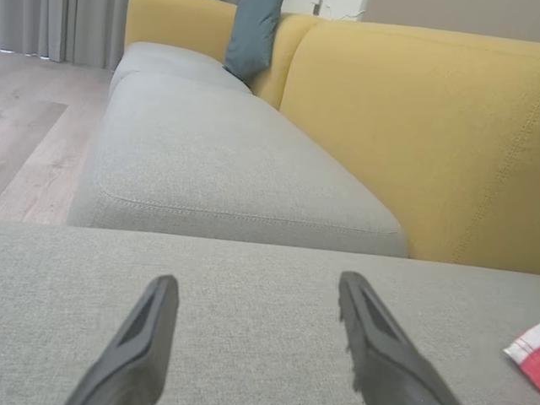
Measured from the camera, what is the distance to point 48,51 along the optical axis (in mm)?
3253

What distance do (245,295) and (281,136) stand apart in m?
0.709

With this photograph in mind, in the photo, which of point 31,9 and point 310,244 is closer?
point 310,244

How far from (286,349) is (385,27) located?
42.56 inches

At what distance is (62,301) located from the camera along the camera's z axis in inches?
11.12

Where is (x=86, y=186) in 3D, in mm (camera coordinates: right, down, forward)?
(-273, -23, 610)

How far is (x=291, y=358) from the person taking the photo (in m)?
0.280

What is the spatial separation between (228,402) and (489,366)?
22.4 cm

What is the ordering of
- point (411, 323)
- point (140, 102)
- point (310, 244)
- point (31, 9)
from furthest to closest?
point (31, 9), point (140, 102), point (310, 244), point (411, 323)

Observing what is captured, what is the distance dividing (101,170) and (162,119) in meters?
0.273

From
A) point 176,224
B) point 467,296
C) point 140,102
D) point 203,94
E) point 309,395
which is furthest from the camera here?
point 203,94

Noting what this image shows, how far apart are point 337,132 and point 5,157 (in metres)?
1.110

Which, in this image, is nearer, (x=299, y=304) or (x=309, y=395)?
(x=309, y=395)

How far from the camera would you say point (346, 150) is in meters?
1.079

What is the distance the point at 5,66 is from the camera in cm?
266.9

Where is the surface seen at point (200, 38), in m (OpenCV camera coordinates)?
(-0.434, -1.012, 2.669)

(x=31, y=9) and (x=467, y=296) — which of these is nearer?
(x=467, y=296)

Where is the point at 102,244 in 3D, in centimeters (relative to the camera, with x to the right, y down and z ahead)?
(-15.8, 3.9, 38.1)

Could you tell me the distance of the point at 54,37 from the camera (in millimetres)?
3213

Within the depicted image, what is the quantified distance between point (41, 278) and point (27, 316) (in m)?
0.048

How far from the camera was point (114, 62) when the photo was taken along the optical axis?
3.408 metres

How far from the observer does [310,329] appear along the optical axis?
315 mm

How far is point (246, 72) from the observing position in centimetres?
190.7
